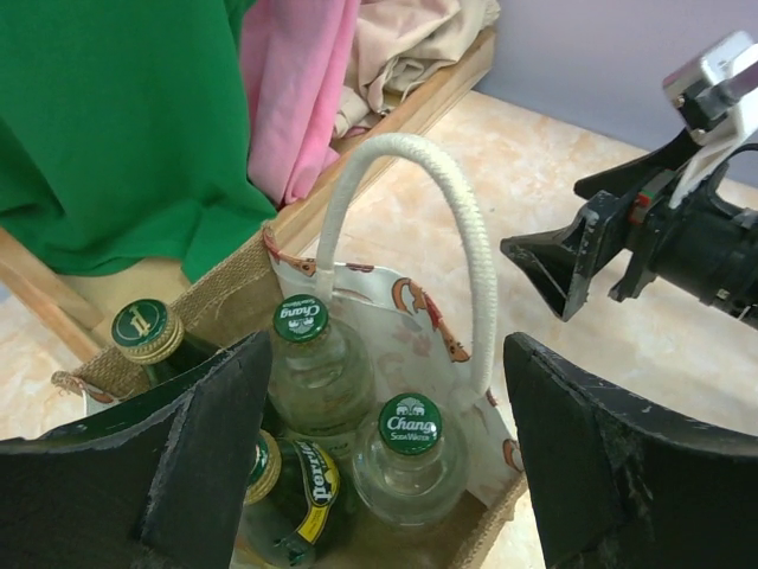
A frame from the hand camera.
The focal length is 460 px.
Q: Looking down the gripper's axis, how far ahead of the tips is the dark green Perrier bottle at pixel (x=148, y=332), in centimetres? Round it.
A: approximately 3 centimetres
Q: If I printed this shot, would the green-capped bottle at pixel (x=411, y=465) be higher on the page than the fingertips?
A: no
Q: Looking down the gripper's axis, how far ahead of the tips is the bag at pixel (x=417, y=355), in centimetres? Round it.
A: approximately 7 centimetres
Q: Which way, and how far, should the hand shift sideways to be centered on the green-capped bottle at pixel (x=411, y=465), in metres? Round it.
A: right 0.01 metres
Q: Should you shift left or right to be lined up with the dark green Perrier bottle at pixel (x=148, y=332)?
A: left
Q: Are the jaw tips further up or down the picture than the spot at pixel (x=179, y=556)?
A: up
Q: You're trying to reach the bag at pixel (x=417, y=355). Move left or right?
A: right
